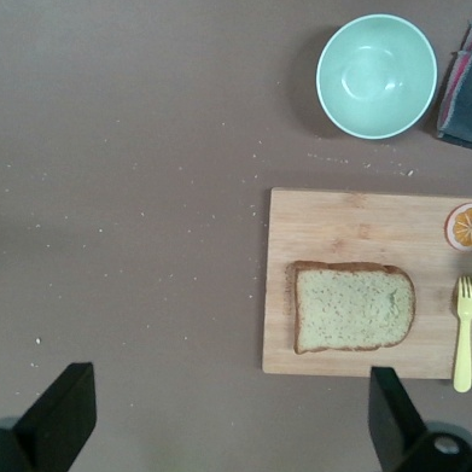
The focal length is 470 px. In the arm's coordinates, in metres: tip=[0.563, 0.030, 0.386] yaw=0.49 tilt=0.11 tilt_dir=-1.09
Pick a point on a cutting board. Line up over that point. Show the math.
Cutting board: at (321, 226)
Going straight down, the gripper lands at: (254, 182)
Error right in the image ~ 0.077 m
Error up in the image ~ -0.051 m
Image right, in the arm's axes = (cos(yaw), sin(yaw)) = (cos(0.49), sin(0.49)) = (0.882, 0.471)
Image up, in the arm's axes = (-sin(yaw), cos(yaw)) = (-0.471, 0.882)
Move = error right * image right + error up * image up = 0.077 * (0.882, 0.471) + (-0.051) * (-0.471, 0.882) = (0.092, -0.009) m
Target = tip + move = (0.563, 0.030) + (0.092, -0.009) = (0.655, 0.021) m
Distance to move = sqrt(0.092**2 + (-0.009)**2) = 0.092 m
Lined up already (within 0.02 m)? 0.092 >= 0.02, so no
